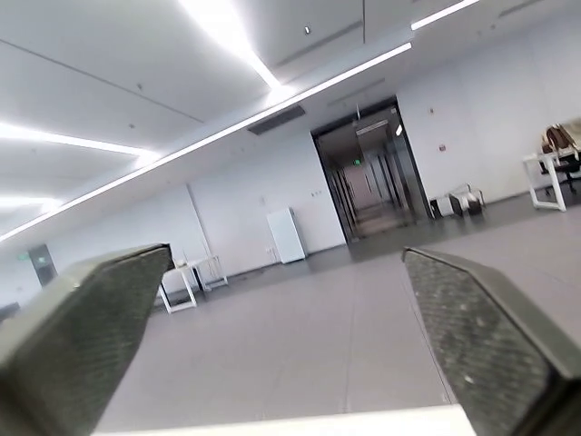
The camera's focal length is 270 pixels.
Depth of the spot at pixel 14,13 from the viewer? (Unit: m) Use a full sentence. -> The depth at the spot at pixel 14,13 is 1.487 m.
I need to know which is nearer the camera, the spot at pixel 97,376 or the spot at pixel 155,42. Use a full sentence. -> Out of the spot at pixel 97,376 and the spot at pixel 155,42, closest to the camera is the spot at pixel 97,376.
The spot at pixel 36,93 is how far from the spot at pixel 450,262? (Unit: m) Use a full sentence. -> Measured point to point, the spot at pixel 450,262 and the spot at pixel 36,93 are 3.127 m apart.
How much is the distance from the spot at pixel 155,42 to the spot at pixel 495,335? (Unit: m) Use a full sentence. -> The straight-line distance between the spot at pixel 155,42 and the spot at pixel 495,335 is 2.775 m.
Let me know the depth of the spot at pixel 450,262. (Unit: m) Use a full sentence. -> The camera sees the spot at pixel 450,262 at a depth of 0.071 m.
